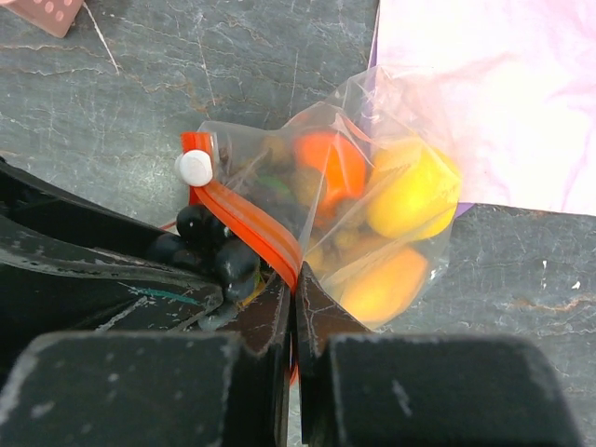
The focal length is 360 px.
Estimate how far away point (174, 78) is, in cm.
33.0
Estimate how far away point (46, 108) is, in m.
0.321
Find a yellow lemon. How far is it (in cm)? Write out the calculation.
Position in the image: (414, 185)
Edge pixels: (368, 186), (460, 189)
Size in the image = √((460 - 368)² + (189 - 186)²) = 92 px
Real size ≈ 7.8 cm
Distance = focal length · real size / size in the image = 360 · 7.8 / 92 = 30.5 cm
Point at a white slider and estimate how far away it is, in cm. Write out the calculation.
Position in the image: (193, 168)
Edge pixels: (190, 151), (196, 186)
Size in the image = √((196 - 190)² + (186 - 151)²) = 36 px
Real size ≈ 1.5 cm
Distance = focal length · real size / size in the image = 360 · 1.5 / 36 = 15.0 cm
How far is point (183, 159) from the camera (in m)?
0.157
